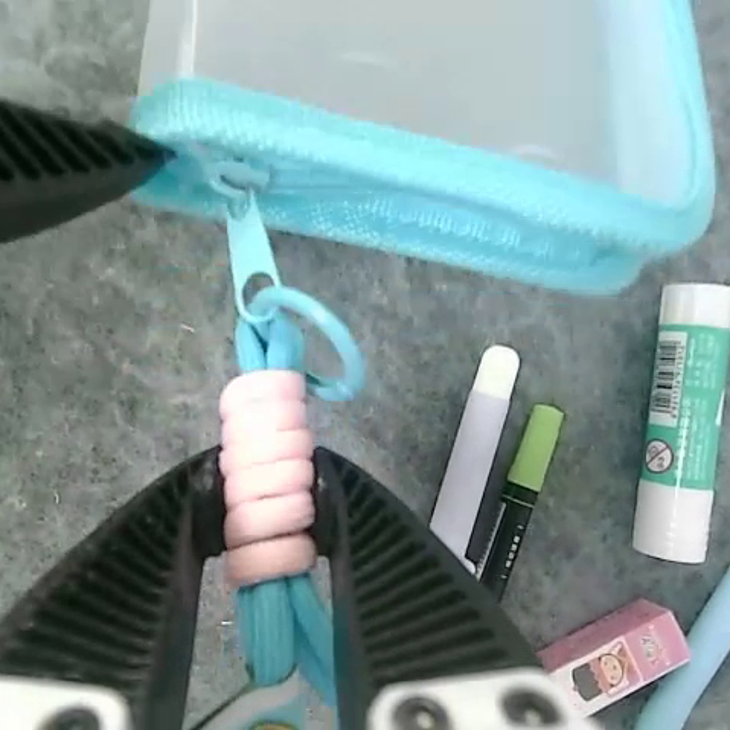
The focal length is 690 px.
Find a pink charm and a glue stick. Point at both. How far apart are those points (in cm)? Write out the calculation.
Pink charm: at (265, 493), depth ≈ 11.8 cm
Glue stick: at (685, 418), depth ≈ 20.1 cm
Difference in the image plane ≈ 11.6 cm
Depth difference = 20.1 - 11.8 = 8.3 cm
Distance = √(difference in the image plane² + depth difference²) = √(11.6² + 8.3²) = 14.3 cm
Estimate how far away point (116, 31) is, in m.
0.200
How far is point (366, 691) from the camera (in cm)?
7.9
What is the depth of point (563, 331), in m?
0.215
